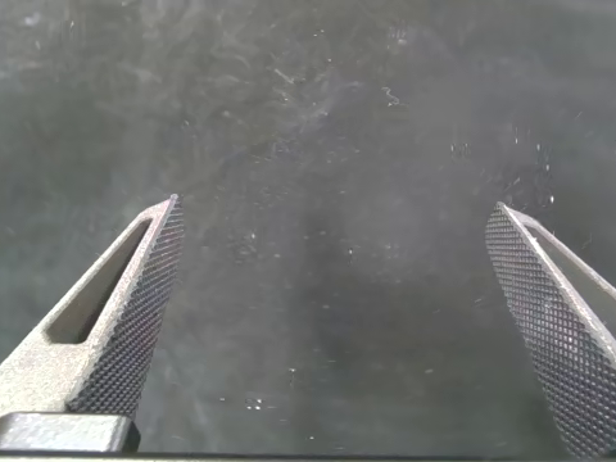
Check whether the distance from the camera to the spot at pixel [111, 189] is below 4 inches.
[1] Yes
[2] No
[2]
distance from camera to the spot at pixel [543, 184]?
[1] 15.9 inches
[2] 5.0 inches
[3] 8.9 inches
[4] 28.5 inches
[3]
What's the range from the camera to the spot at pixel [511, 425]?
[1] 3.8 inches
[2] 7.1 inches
[2]
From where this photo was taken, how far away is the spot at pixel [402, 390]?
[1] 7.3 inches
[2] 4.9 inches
[1]
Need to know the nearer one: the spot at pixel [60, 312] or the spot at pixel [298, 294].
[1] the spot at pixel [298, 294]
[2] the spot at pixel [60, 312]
[2]
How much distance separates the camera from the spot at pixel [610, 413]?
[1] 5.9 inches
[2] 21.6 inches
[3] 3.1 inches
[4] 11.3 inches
[3]
